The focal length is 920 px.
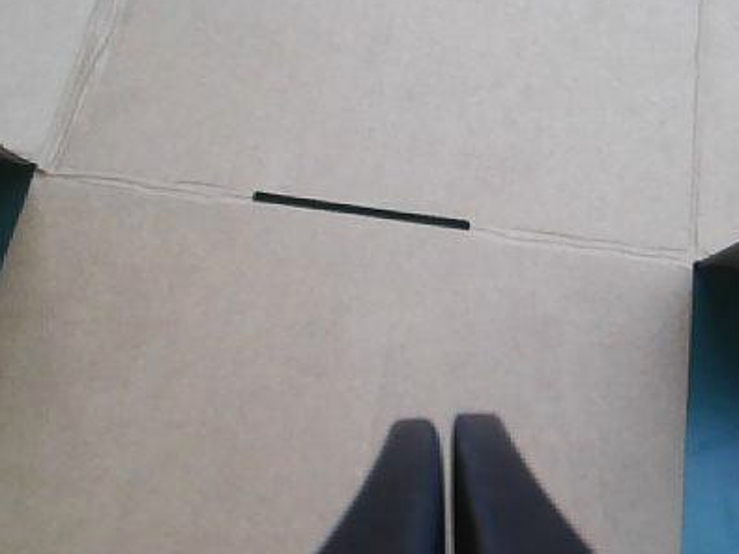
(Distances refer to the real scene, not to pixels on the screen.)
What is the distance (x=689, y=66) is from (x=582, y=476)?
0.121 m

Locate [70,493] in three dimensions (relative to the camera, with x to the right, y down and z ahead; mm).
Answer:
(-68, 49, 222)

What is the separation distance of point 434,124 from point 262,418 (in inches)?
3.60

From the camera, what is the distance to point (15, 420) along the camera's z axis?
0.228 m

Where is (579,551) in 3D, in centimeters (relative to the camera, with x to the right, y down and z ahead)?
(1.9, 2.5, 8.3)

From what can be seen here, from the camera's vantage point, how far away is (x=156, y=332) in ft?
0.770

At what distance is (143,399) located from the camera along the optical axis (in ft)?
0.751

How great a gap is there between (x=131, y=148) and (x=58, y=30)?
0.044 meters

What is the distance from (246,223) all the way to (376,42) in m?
0.066

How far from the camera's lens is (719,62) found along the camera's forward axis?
0.256m

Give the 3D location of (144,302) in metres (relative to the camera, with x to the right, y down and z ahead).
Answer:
(-0.056, 0.006, 0.238)

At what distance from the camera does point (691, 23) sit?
261 millimetres

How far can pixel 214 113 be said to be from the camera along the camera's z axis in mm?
256

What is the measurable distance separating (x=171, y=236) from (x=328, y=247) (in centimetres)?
4.1

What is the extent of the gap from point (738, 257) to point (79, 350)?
0.537ft

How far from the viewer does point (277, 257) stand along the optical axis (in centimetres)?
24.0

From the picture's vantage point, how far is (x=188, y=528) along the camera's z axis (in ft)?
0.714

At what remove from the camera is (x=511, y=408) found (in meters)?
0.224
